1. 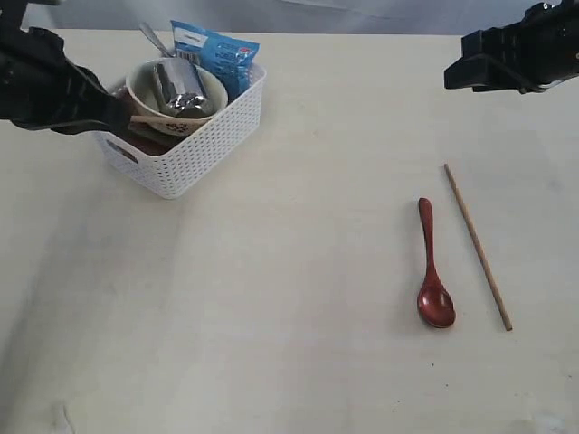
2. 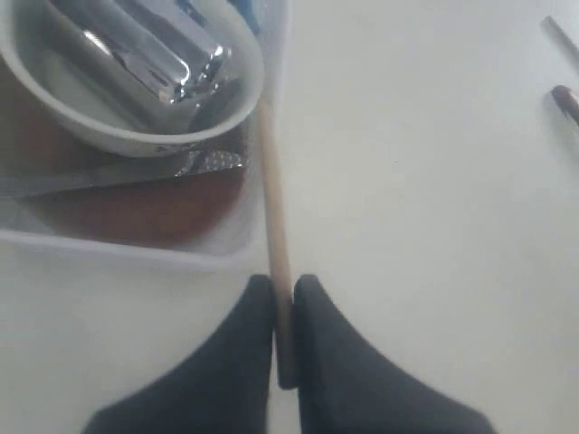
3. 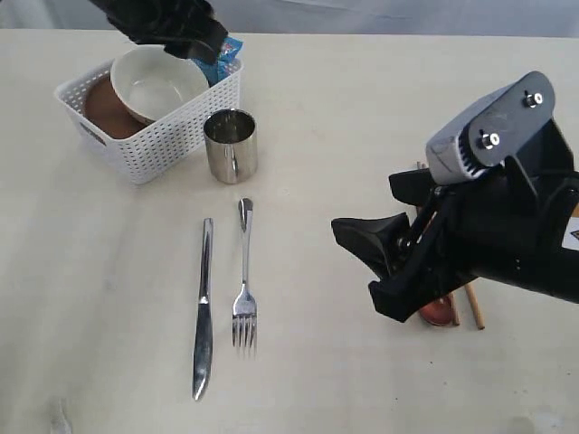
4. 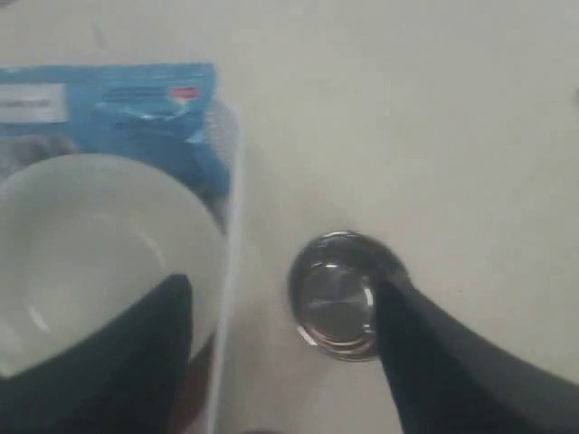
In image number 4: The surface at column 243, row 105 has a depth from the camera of 34.1 cm.
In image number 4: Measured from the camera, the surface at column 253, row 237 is 31.1 cm away.
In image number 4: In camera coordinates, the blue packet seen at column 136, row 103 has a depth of 20.9 cm.
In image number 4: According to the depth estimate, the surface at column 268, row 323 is 29.2 cm from the camera.
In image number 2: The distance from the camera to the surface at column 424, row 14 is 38.8 cm.
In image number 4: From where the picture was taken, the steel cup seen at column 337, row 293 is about 29.8 cm away.
